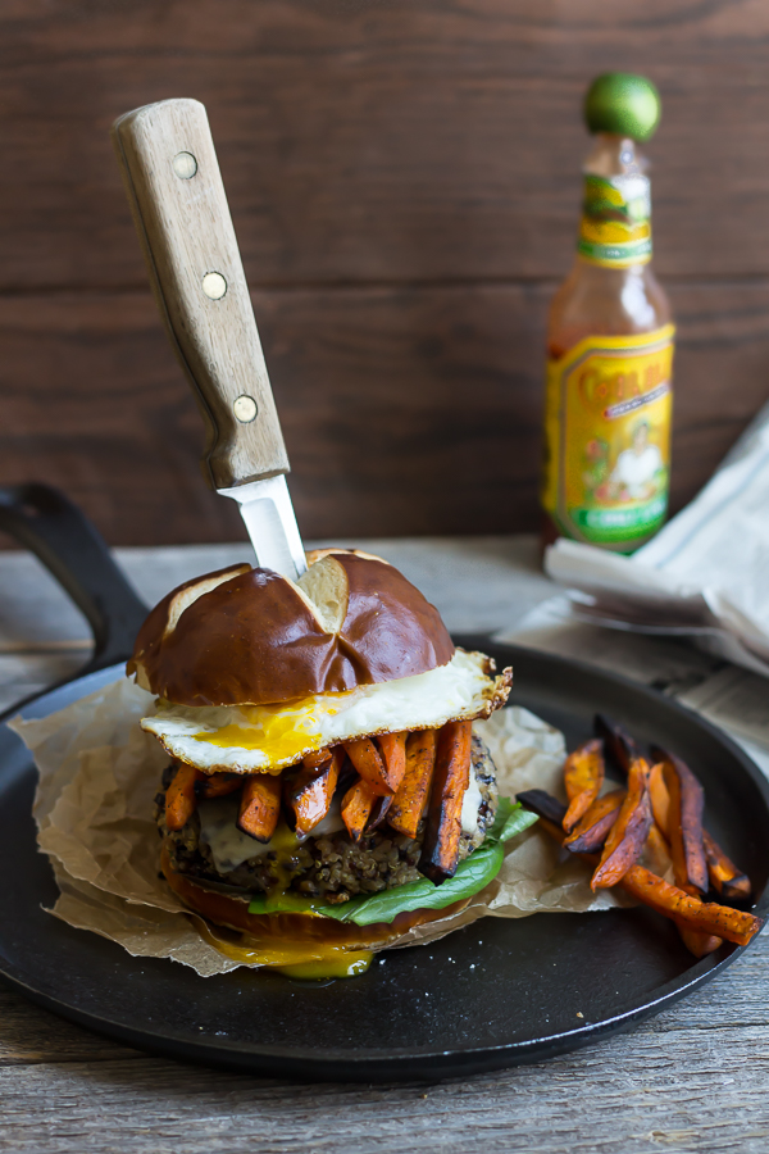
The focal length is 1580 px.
Relative to the camera, the fried egg at (323, 718) sits at a depth of 0.482 metres.
The estimated depth of the knife at (208, 316) from the camera is 0.481 metres.
A string stretched from the dark burger patty at (327, 852) to the fried egg at (323, 718) would measure 0.041 metres.
Of the hot sauce bottle at (611, 341) and the crinkled parchment paper at (128, 839), the one sitting further away is the hot sauce bottle.
